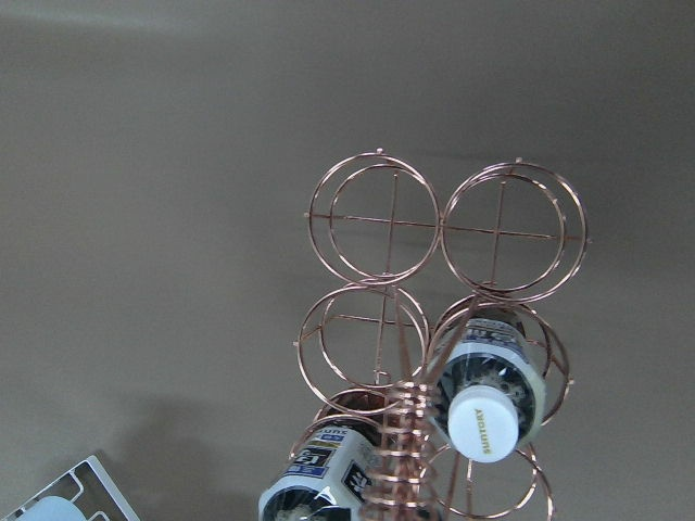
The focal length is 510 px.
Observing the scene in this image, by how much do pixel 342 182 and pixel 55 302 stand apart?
37.3 cm

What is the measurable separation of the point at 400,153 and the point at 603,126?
0.209 meters

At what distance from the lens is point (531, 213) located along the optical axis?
52.9 centimetres

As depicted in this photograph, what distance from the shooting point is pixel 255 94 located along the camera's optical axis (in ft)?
1.863

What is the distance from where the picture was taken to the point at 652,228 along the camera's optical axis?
513 millimetres

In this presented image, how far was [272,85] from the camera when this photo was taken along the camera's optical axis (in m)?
0.565

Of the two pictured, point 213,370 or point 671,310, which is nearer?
point 671,310

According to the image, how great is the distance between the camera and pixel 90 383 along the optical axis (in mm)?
599

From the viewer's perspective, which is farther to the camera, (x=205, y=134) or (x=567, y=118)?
(x=205, y=134)

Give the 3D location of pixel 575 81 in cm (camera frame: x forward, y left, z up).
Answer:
(52.3, -23.5, 18.9)

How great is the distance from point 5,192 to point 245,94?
321mm

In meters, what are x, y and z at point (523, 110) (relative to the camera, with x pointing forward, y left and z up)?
(0.529, -0.184, 0.161)

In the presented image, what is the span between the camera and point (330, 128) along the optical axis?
0.557 meters

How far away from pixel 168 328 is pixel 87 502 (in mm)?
230

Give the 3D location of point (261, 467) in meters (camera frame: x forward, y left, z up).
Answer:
(0.571, 0.098, -0.231)

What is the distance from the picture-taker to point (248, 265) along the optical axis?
571 millimetres

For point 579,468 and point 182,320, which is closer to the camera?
point 579,468

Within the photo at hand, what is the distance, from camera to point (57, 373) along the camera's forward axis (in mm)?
605

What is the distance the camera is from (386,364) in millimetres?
552

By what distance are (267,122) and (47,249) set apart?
0.308 metres

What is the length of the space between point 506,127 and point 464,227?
4.46 inches
